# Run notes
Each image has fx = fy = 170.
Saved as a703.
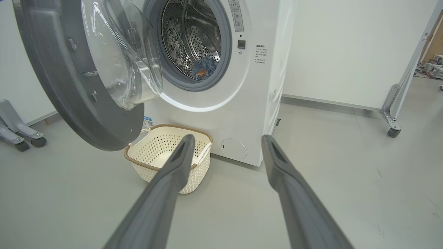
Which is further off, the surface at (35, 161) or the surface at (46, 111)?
surface at (46, 111)

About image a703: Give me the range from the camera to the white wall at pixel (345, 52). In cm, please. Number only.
83.4

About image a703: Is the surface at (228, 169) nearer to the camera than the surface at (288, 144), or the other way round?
surface at (228, 169)

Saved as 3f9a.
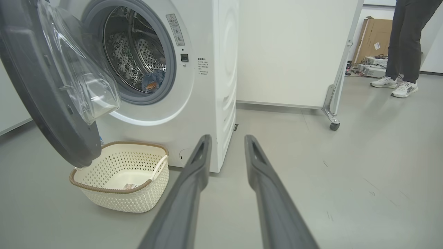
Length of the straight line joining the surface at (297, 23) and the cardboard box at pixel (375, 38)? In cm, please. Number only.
218.1

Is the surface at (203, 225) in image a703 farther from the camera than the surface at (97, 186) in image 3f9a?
Nope.

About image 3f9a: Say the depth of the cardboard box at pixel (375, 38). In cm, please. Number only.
214.0

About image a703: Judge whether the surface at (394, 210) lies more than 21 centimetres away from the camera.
Yep.

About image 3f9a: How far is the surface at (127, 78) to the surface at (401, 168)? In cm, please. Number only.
120.9

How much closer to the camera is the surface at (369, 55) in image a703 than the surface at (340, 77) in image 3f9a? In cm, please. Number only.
15.7

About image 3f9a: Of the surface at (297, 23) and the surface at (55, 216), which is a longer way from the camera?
surface at (297, 23)

